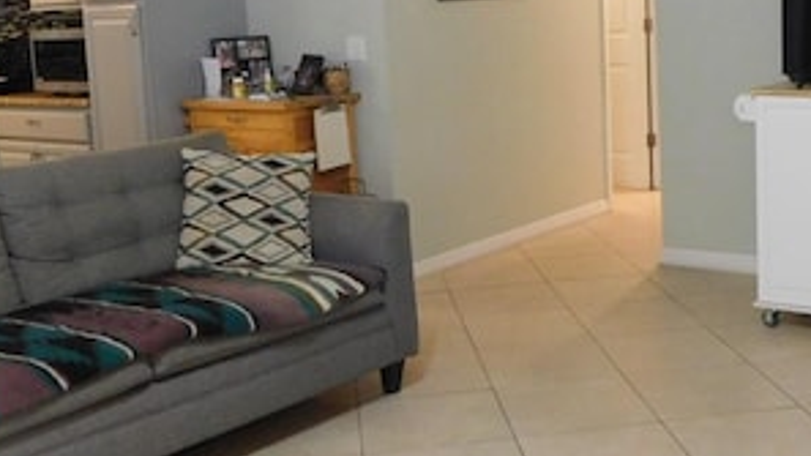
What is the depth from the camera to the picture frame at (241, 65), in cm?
525.4
